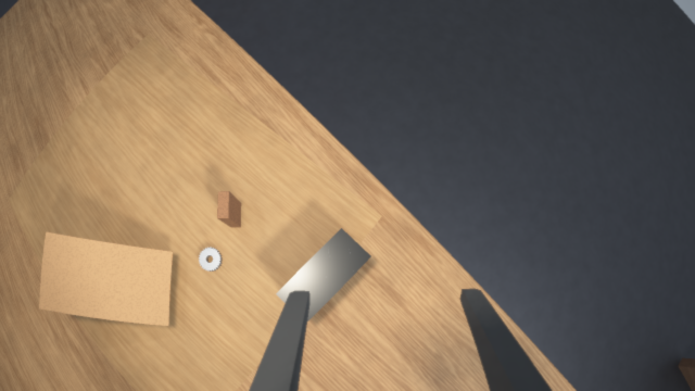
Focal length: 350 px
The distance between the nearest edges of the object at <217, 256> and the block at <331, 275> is 9 centimetres.
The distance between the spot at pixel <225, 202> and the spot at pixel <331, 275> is 15 centimetres.
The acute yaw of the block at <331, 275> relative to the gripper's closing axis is 47°.
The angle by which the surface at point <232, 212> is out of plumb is 1°.
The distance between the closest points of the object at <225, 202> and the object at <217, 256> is 4 centimetres.
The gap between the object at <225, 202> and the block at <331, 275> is 10 centimetres.
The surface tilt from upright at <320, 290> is 90°.
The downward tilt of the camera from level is 74°.
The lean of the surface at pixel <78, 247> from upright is 60°.
